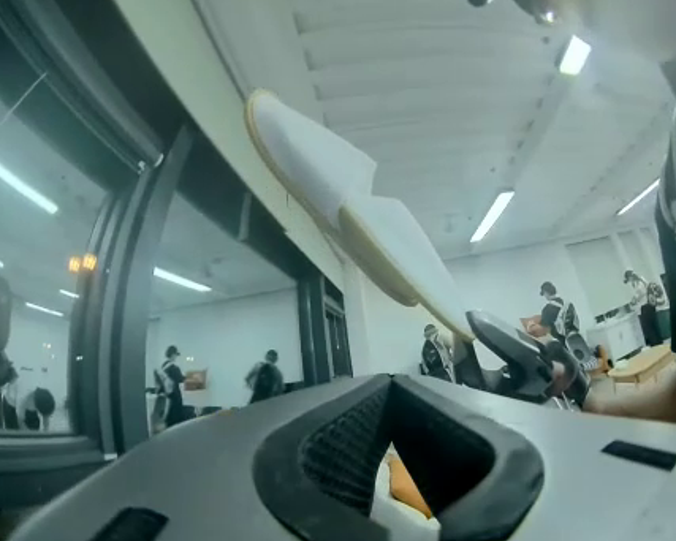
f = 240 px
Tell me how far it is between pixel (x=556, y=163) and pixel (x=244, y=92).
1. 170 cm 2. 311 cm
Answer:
2
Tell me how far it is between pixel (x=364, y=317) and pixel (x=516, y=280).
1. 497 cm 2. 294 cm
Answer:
2
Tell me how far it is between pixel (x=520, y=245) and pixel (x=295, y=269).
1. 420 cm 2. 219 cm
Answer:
1
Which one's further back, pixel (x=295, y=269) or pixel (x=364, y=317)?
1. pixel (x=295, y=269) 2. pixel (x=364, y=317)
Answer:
2
